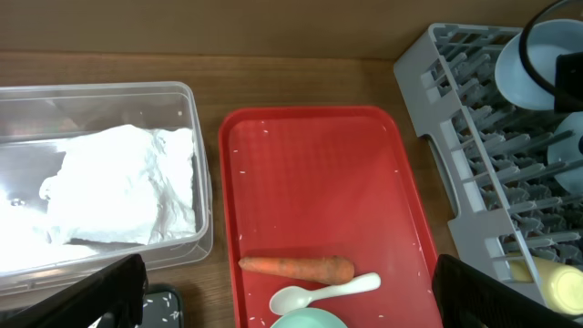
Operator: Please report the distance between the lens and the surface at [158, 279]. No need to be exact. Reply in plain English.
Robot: The surface at [158, 279] appears at a camera distance of 36 cm.
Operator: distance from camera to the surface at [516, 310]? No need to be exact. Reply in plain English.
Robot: Relative to the camera, the surface at [516, 310] sits at a depth of 6 cm.
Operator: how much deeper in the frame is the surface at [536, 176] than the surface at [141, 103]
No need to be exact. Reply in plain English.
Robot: The offset in depth of the surface at [536, 176] relative to the surface at [141, 103] is 12 cm.
